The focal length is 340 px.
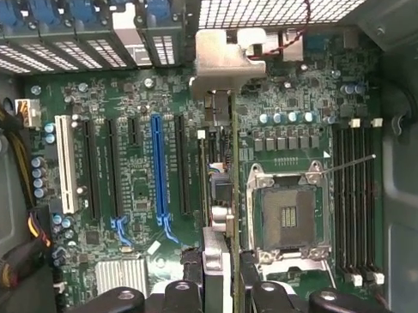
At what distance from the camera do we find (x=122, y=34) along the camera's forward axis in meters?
0.203

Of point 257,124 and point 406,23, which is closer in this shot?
point 406,23

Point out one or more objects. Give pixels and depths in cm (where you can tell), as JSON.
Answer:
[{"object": "card", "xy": [216, 233]}, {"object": "CPU socket", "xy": [288, 216], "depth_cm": 31.5}, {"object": "motherboard", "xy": [129, 208], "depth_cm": 30.5}]

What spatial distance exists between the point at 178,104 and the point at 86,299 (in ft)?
0.653

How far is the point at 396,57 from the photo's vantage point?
0.289 meters

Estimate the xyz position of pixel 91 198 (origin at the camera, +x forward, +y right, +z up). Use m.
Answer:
(0.293, -0.104, -0.037)

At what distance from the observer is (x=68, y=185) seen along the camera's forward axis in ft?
0.942

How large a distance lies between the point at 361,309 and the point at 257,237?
21.8 cm

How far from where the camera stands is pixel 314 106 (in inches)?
12.30

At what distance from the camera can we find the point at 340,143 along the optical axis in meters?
0.313

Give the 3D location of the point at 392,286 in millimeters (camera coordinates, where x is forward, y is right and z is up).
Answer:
(317, 171, -122)

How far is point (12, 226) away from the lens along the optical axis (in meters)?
0.273

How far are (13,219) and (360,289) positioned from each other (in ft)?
1.052

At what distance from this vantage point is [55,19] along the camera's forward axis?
7.17 inches

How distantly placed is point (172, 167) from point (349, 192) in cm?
16.5

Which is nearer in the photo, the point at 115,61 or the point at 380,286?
the point at 115,61

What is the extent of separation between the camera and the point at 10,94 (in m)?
0.282
